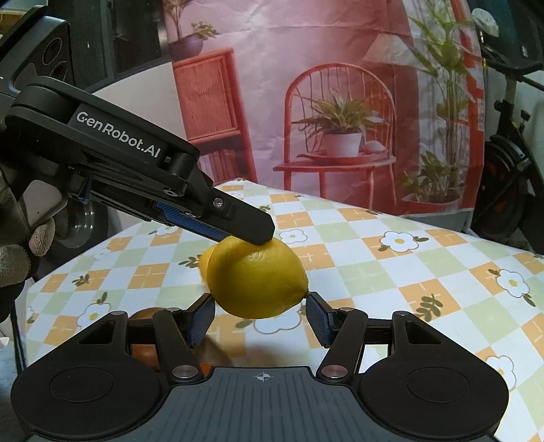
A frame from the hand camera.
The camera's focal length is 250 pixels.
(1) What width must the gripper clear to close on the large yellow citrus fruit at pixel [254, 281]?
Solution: Approx. 5.6 centimetres.
